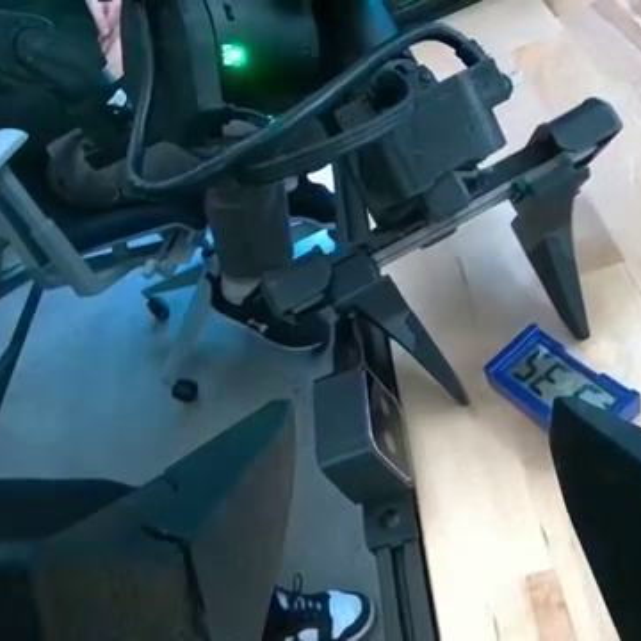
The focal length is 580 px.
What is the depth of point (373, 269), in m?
0.254
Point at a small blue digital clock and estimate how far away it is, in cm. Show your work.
Pixel: (536, 374)
Edges: (539, 425), (580, 362)
Span in the image = √((580 - 539)² + (425 - 362)²) = 75 px
Real span ≈ 3.5 cm
Depth = focal length · real span / span in the image = 580 · 3.5 / 75 = 27.1 cm
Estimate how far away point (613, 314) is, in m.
0.287
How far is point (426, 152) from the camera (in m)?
0.211
